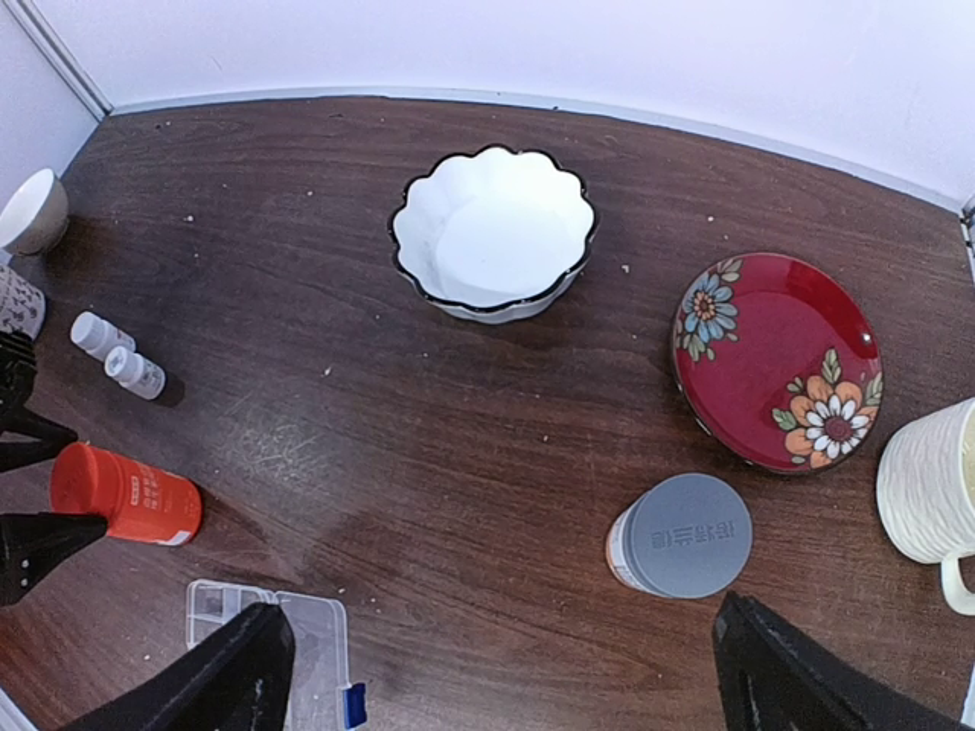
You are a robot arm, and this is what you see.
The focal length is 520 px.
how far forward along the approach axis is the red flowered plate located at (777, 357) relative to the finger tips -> 22.8 centimeters.
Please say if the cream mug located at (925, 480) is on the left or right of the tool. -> Right.
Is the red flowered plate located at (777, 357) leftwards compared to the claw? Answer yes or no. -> No.
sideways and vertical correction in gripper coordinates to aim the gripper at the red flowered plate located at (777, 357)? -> Right 18.9 centimeters and down 3.6 centimeters.
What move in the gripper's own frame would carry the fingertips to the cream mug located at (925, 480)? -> Right 25.0 centimeters, down 6.6 centimeters and forward 11.6 centimeters.
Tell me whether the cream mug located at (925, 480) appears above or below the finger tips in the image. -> Above.
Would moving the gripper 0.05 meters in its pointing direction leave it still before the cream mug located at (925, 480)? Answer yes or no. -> Yes.
